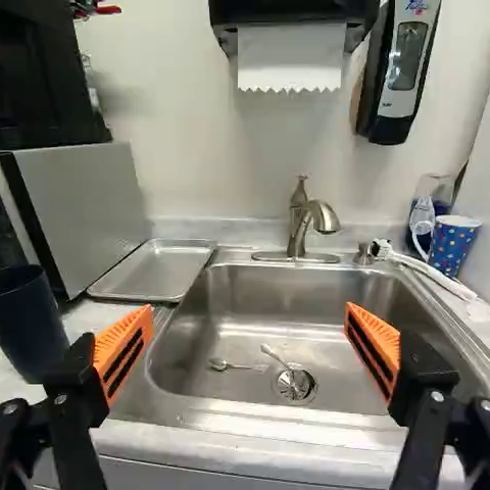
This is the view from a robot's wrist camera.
[request] To centre the spotted blue cup in the frame, would a left or right pan of the camera help? Answer in JSON.
[reply] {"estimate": "right"}
[request] To get the shallow metal tray near (159, 273) centred in the shot as soon as possible, should the camera turn left or right? Answer in JSON.
[reply] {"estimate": "left"}
